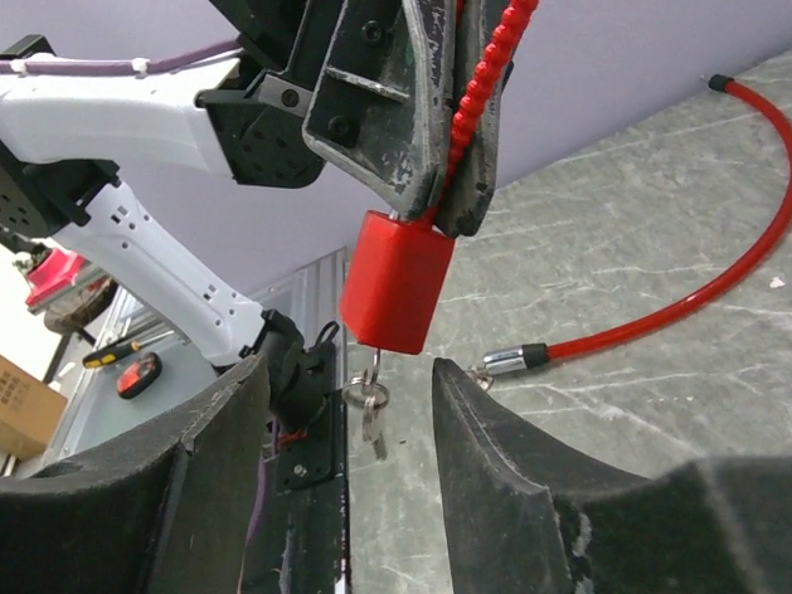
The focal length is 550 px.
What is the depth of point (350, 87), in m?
0.172
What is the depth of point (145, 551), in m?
0.067
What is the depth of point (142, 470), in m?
0.072
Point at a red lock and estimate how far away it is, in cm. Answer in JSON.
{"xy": [402, 254], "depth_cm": 12.7}
